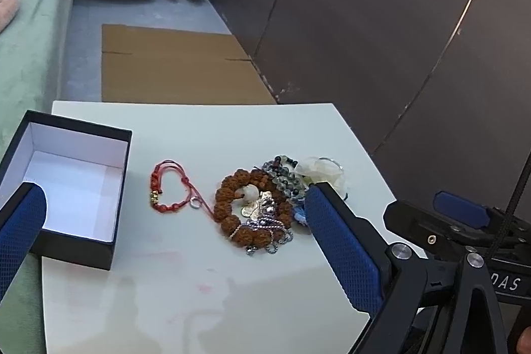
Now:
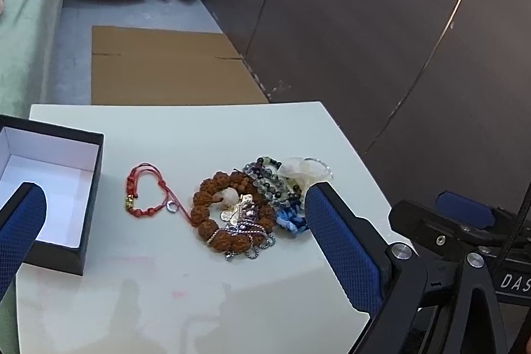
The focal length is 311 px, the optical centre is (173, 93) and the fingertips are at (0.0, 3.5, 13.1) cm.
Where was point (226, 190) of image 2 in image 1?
[247, 186]
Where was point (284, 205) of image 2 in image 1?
[301, 202]
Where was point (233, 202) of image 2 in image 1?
[253, 198]
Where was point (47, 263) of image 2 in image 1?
[75, 258]
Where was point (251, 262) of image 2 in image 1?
[270, 257]
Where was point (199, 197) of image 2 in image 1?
[221, 193]
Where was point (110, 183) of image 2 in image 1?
[135, 179]
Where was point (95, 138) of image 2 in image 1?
[124, 134]
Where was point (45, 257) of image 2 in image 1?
[74, 252]
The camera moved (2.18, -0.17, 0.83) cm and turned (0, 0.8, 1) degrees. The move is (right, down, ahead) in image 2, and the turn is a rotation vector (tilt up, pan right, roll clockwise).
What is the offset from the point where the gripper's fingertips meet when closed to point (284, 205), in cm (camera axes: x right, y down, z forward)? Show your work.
Match in image 1: (301, 202)
Lens distortion: too large to triangulate
Depth ≈ 29.6 cm
Right of the camera ≈ 11.5 cm
Down from the camera ≈ 11.7 cm
From the fingertips = (right, down, depth) − fingertips = (11.5, 11.7, 29.6) − (0.0, 3.5, 13.1) = (11.5, 8.2, 16.5) cm
Between the fingers? no
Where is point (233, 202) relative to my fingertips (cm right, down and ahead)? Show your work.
Match in image 1: (253, 198)
Lens distortion: too large to triangulate
Depth ≈ 29.5 cm
Right of the camera ≈ 6.0 cm
Down from the camera ≈ 10.9 cm
From the fingertips = (right, down, depth) − fingertips = (6.0, 10.9, 29.5) − (0.0, 3.5, 13.1) = (6.0, 7.4, 16.4) cm
Between the fingers? no
